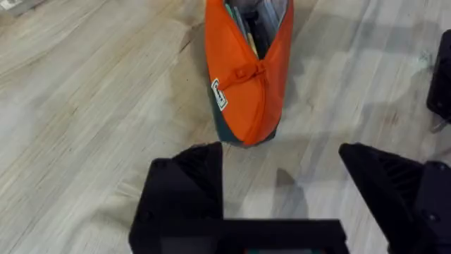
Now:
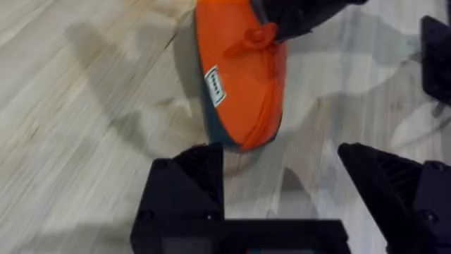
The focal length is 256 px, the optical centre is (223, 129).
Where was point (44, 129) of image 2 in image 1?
[81, 109]
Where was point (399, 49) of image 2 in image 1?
[409, 62]
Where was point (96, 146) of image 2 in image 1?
[117, 125]
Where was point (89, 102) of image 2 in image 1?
[115, 91]
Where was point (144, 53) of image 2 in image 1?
[164, 54]
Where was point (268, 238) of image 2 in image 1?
on the gripper
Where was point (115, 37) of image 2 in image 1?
[142, 40]
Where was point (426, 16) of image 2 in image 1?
[450, 30]
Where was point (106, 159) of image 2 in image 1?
[122, 136]
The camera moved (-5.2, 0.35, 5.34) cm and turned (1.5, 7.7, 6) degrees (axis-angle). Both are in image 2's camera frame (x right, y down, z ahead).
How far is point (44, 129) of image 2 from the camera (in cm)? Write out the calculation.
In image 1: (81, 109)
Lens distortion: small
Without the rotation = (81, 109) rotated by (-1.5, -7.7, -6) degrees = (31, 132)
Disparity in x = 31 − 44 = -13 px
Pixels from centre = 31 − 223 = -192 px
Depth = (focal length × move right − pixels from centre × move ahead) ÷ disparity = (256 × (-5.2) − (-192) × 5.34) ÷ (-13) = (-1331.2 − (-1025.28)) ÷ (-13) = -305.92 ÷ (-13) = 23.5 cm
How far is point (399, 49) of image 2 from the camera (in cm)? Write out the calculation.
In image 1: (409, 62)
Lens distortion: small
Without the rotation = (409, 62) rotated by (-1.5, -7.7, -6) degrees = (353, 58)
Disparity in x = 353 − 399 = -46 px
Pixels from centre = 353 − 223 = 130 px
Depth = (focal length × move right − pixels from centre × move ahead) ÷ disparity = (256 × (-5.2) − 130 × 5.34) ÷ (-46) = (-1331.2 − 694.2) ÷ (-46) = -2025.4 ÷ (-46) = 44.0 cm
